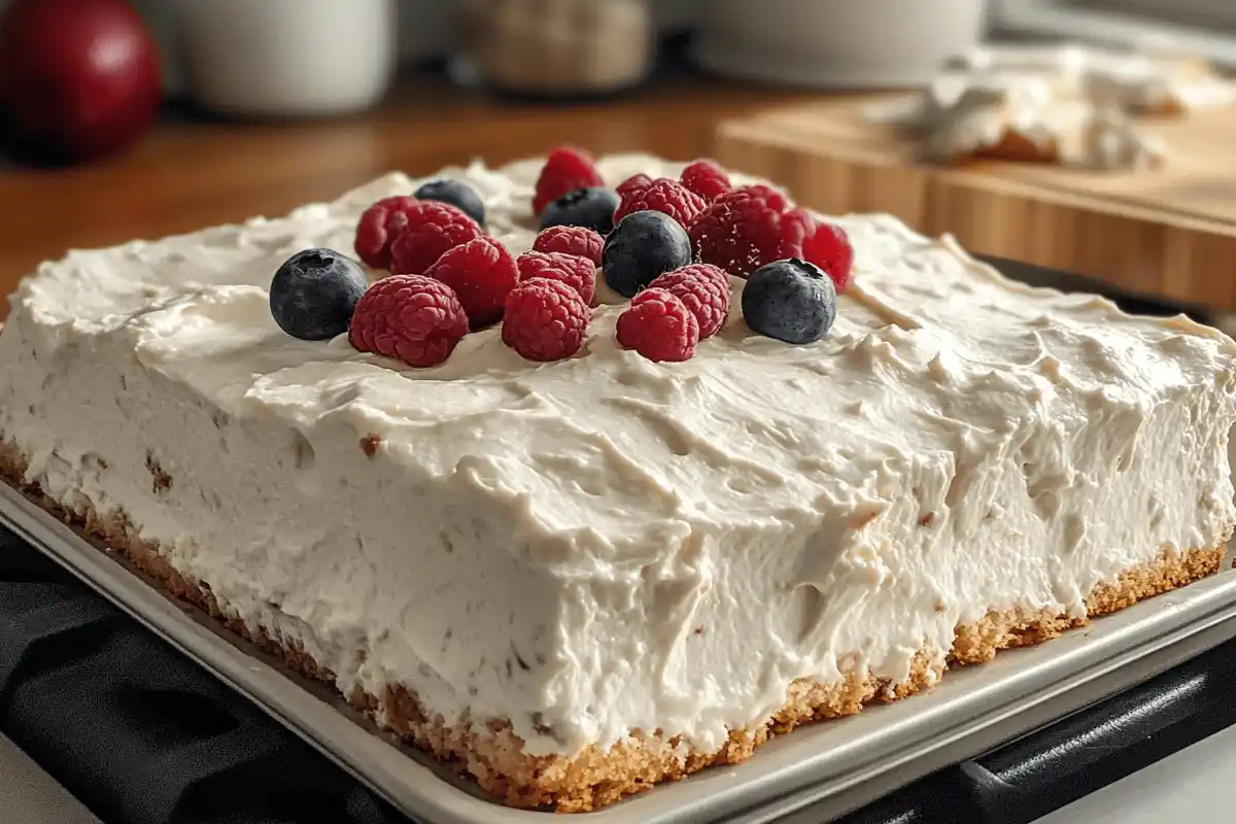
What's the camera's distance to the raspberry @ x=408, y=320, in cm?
About 45.1 centimetres from the camera.
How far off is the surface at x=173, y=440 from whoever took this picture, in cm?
I'd estimate 46.4 centimetres.
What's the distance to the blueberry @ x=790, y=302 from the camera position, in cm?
About 46.2 centimetres.
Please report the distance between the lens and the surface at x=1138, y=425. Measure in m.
I'd estimate 0.459 metres.
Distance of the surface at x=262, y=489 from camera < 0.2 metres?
No
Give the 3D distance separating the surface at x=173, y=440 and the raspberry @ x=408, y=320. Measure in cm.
Around 4.9 centimetres.
